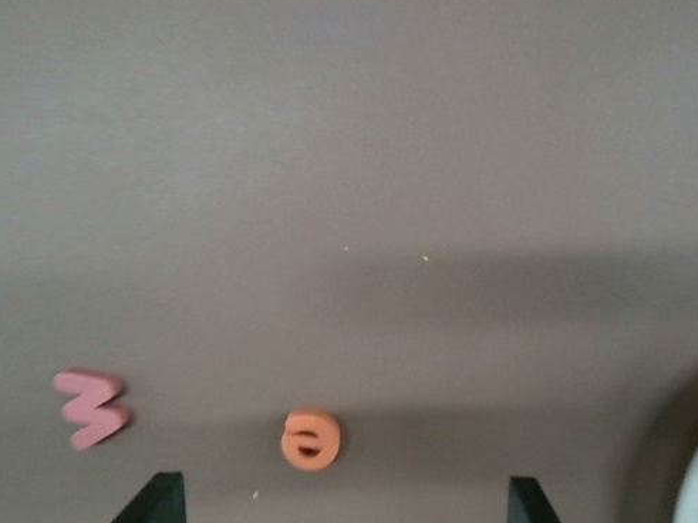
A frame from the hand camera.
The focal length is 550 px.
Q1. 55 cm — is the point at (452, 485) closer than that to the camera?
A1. yes

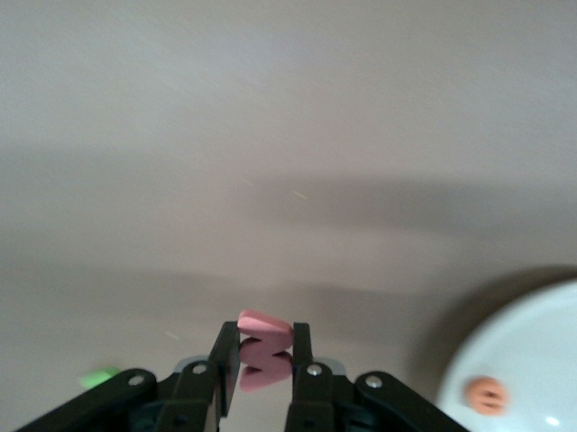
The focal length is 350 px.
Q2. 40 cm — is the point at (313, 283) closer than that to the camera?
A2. yes

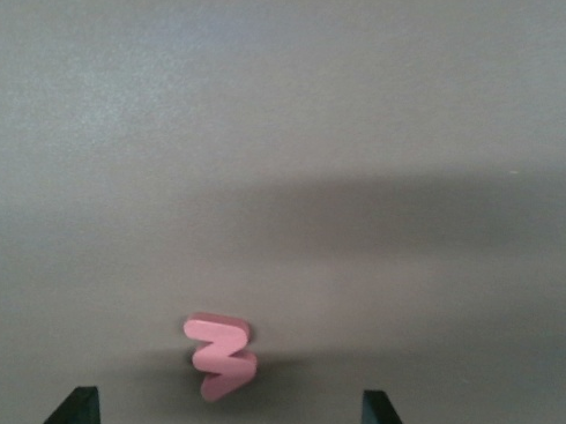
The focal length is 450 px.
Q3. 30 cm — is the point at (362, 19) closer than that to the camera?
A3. yes

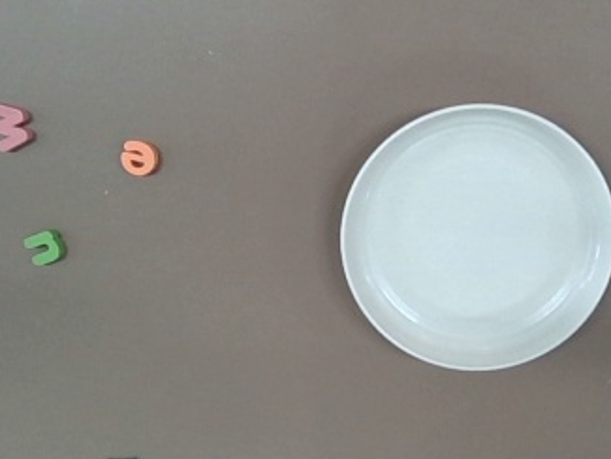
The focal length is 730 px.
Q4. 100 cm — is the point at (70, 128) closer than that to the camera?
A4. yes

